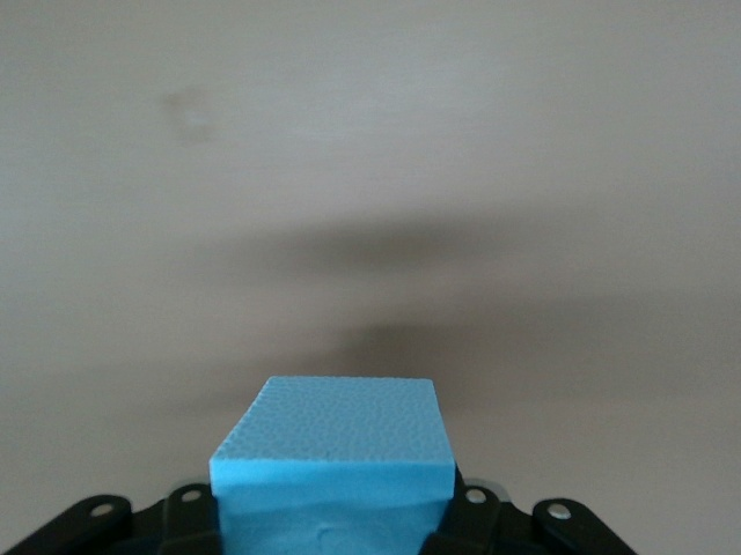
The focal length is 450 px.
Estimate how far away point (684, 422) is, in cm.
27.6
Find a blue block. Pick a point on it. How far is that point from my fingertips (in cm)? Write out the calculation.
Where the fingertips would meet: pixel (345, 451), depth ≈ 16.4 cm
Blue block: pixel (336, 465), depth ≈ 10.7 cm
Forward = object depth − fingertip depth = 10.7 − 16.4 = -5.7 cm
Right of the fingertips ≈ 0.1 cm
Down from the fingertips ≈ -1.8 cm
Straight-line distance = √(forward² + right² + down²) = √((-5.7)² + 0.1² + (-1.8)²) = 6.0 cm
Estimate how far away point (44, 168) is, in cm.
24.3
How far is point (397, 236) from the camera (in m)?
0.249
